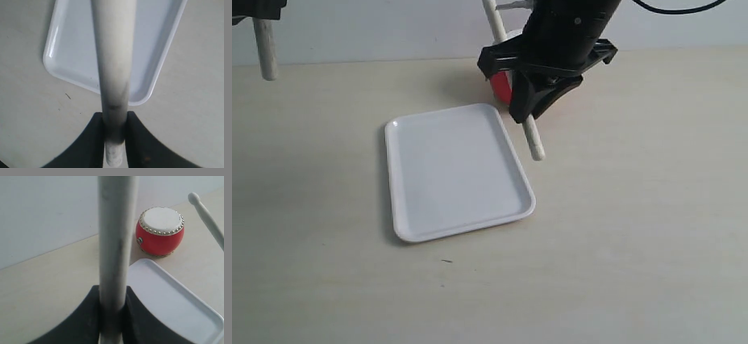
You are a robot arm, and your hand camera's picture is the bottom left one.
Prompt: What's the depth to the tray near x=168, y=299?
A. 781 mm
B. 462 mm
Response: B

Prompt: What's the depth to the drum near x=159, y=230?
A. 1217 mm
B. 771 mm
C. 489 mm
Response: C

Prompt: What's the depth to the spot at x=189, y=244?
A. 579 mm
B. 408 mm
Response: A

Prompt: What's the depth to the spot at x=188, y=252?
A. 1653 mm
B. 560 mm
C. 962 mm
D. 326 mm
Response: B

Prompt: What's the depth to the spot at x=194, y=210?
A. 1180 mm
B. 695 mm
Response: B

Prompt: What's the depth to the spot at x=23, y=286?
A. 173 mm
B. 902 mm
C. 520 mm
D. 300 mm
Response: C

